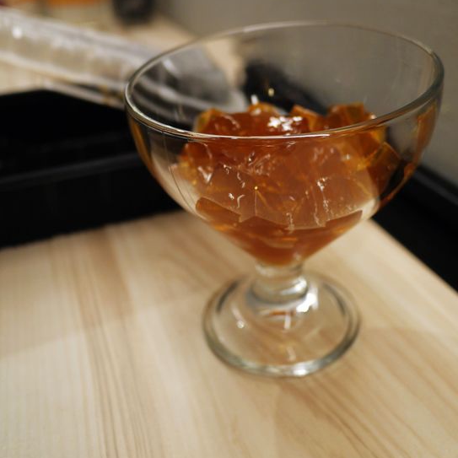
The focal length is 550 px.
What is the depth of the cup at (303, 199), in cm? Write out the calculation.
Opposite edges: (286, 22), (286, 375)
Real size: about 12.5 cm
Apparent size = 375 - 22 = 353 px
Distance = focal length * real size / apparent size = 550 * 12.5 / 353 = 19.5 cm
